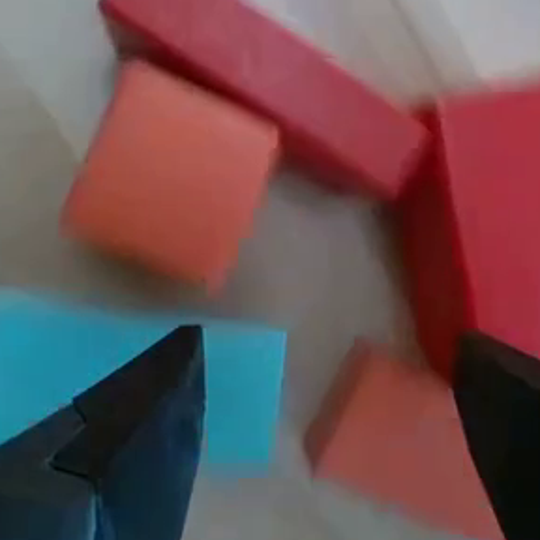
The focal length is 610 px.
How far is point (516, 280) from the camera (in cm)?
11.5
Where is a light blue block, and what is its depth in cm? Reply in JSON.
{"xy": [66, 351], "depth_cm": 11.8}
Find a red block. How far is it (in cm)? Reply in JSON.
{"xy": [505, 216], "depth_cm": 11.4}
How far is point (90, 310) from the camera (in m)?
0.12
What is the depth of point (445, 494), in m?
0.13
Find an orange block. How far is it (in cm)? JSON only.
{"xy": [169, 171], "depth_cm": 10.4}
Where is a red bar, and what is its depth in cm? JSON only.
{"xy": [259, 68], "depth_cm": 10.4}
